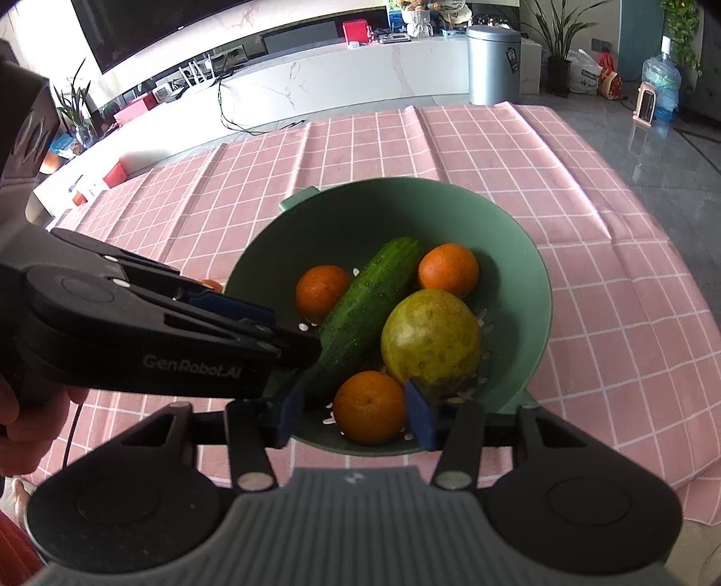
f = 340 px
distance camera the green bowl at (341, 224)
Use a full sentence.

In this image, the depth of the green bowl at (341, 224) is roughly 0.261 metres.

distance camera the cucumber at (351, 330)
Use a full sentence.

In this image, the depth of the cucumber at (351, 330) is roughly 0.212 metres.

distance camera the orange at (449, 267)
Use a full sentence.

In this image, the depth of the orange at (449, 267) is roughly 0.221 metres.

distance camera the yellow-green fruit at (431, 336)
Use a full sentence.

In this image, the depth of the yellow-green fruit at (431, 336) is roughly 0.183 metres.

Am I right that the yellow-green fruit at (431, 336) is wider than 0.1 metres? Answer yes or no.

no

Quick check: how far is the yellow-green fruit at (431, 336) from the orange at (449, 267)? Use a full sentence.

As the crow flies, the yellow-green fruit at (431, 336) to the orange at (449, 267) is 0.061 metres.

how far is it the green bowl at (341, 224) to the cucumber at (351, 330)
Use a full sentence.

Measured in 3D, the distance from the green bowl at (341, 224) to the cucumber at (351, 330) is 0.093 metres.

